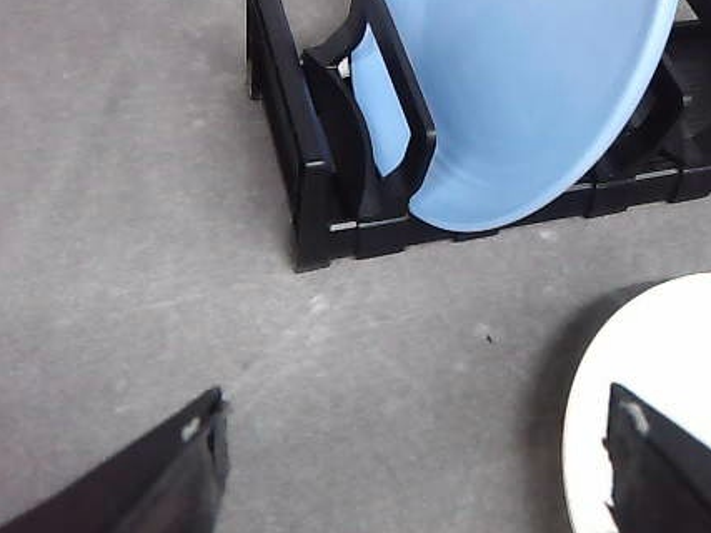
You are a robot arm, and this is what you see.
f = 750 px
Which sits in front relative to the camera, the spot at (195, 492) or the spot at (440, 5)?

spot at (195, 492)

camera to the spot at (463, 280) distance pls
[cm] Number only.

36

Can you tell how far the spot at (450, 295) is from the camera? [cm] Number only.

36

Given the spot at (488, 463) and the spot at (260, 222), return the one farther from the camera.

spot at (260, 222)

Find the depth of the spot at (135, 423). [cm] Number only.

31

What is the direct line distance between the spot at (450, 295) and the spot at (488, 463)? [cm] Number only.

8

